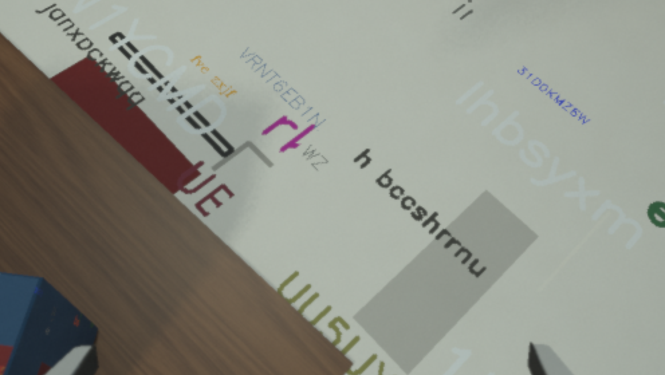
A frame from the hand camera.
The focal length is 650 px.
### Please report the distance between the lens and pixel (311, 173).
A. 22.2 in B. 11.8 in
B. 11.8 in

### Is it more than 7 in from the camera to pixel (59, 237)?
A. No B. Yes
B. Yes

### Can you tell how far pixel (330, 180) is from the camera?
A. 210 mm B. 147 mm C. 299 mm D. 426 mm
C. 299 mm

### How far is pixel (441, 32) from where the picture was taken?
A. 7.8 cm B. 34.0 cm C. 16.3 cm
B. 34.0 cm

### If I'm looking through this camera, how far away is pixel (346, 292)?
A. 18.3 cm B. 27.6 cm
B. 27.6 cm

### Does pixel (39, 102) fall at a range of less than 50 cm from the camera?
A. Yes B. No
A. Yes

